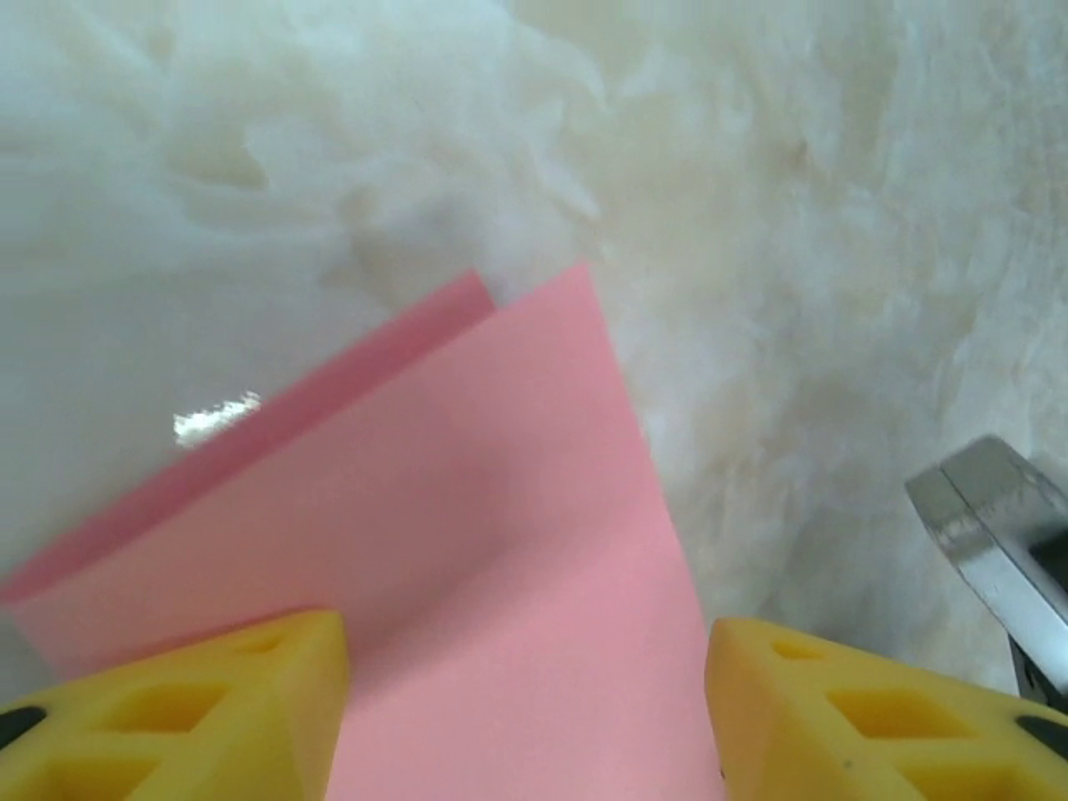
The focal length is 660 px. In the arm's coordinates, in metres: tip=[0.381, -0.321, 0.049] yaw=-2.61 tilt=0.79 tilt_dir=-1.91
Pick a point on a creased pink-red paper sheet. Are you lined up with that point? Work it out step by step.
Creased pink-red paper sheet: at (451, 491)
Where the gripper would land if lowered straight down: (423, 597)
Offset right in the image ≈ 0.005 m
Offset up in the image ≈ 0.019 m
Image right, in the arm's axes = (cos(yaw), sin(yaw)) = (cos(-2.61), sin(-2.61)) = (-0.862, -0.507)
Image up, in the arm's axes = (-sin(yaw), cos(yaw)) = (0.507, -0.862)
Move = offset right × image right + offset up × image up = 0.005 × (-0.862, -0.507) + 0.019 × (0.507, -0.862) = (0.005, -0.019) m
Goal = tip + move = (0.381, -0.321) + (0.005, -0.019) = (0.386, -0.340) m
Length of the move = √(0.005² + (-0.019)²) = 0.01965 m
Lined up (within 0.02 m)? 0.01965 < 0.02, so yes
